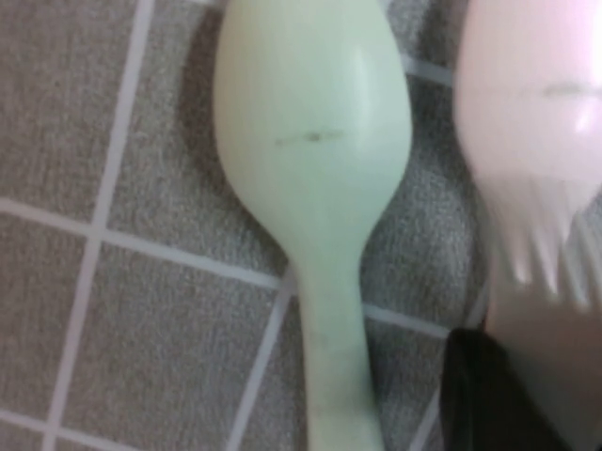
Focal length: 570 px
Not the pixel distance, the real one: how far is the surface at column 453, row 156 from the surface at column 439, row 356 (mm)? 43 millimeters.
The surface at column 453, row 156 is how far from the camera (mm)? 108 millimeters.
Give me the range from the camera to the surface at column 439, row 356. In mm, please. 121 millimeters.
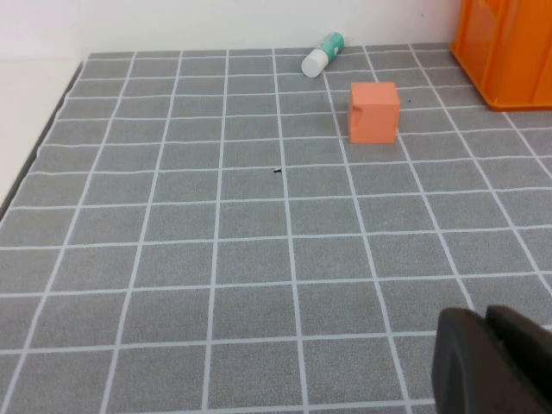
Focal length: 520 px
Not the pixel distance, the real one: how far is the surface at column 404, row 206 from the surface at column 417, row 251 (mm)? 41 millimeters.
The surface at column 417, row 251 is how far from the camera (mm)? 302 millimeters.
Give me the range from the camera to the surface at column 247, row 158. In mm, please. 378 millimeters.
